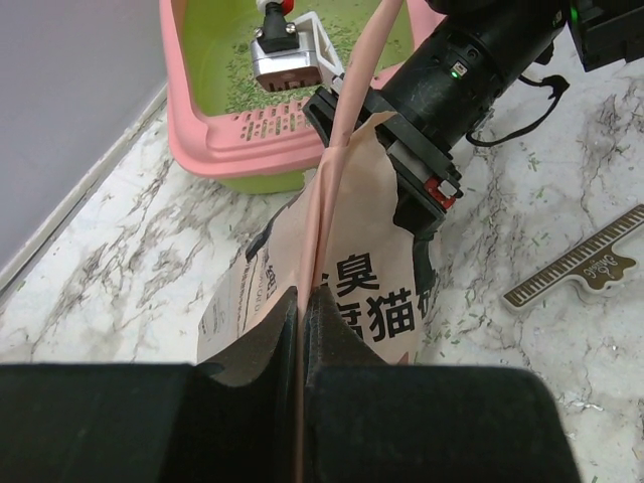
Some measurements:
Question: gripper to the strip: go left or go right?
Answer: right

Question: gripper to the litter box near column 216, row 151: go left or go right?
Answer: left

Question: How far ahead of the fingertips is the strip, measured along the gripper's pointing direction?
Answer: 4.2 inches

